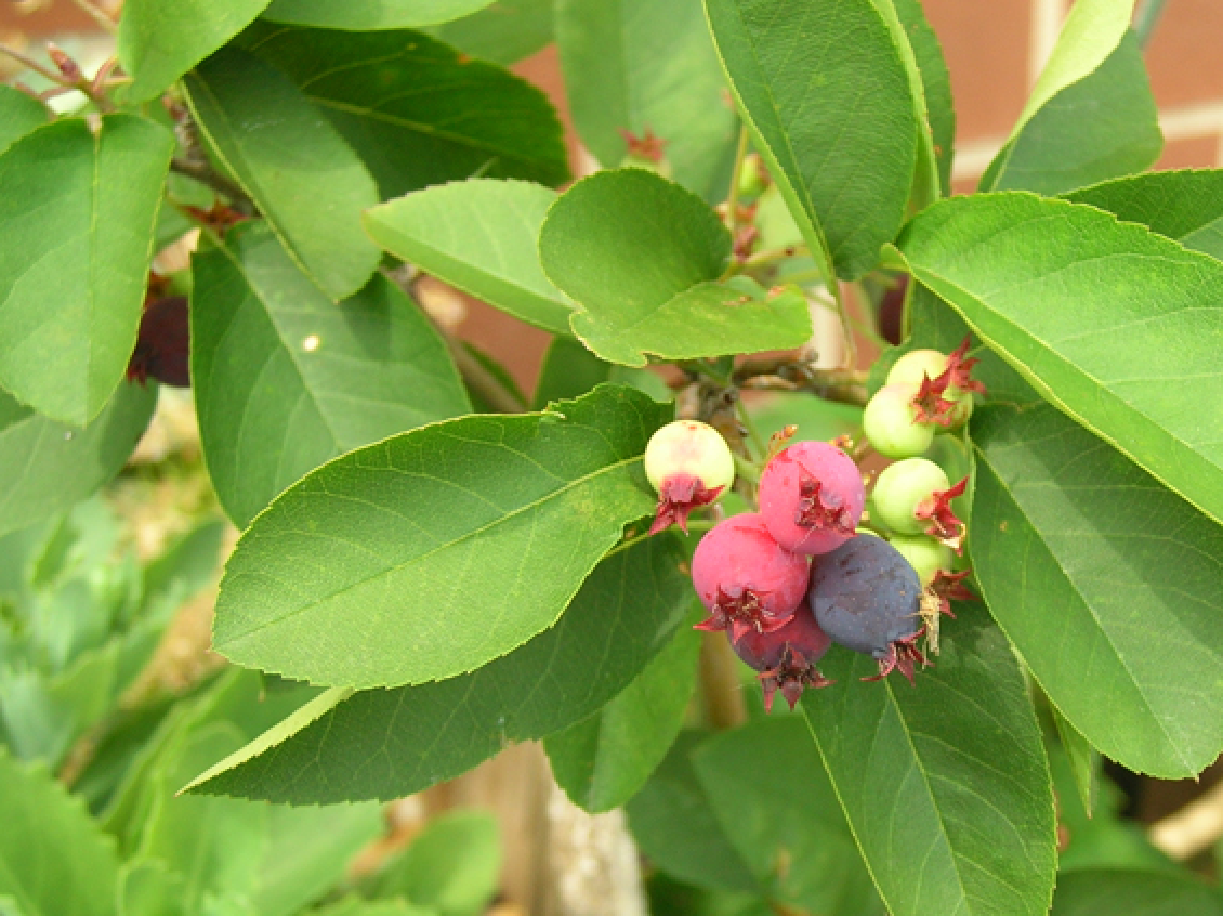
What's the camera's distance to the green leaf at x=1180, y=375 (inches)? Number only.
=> 6.8
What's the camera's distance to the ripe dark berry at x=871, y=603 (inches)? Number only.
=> 7.1
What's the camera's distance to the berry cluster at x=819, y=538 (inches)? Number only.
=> 7.0
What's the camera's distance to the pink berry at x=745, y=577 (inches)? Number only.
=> 7.0
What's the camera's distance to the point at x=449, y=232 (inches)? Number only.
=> 7.7
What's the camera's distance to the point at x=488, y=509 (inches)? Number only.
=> 7.0
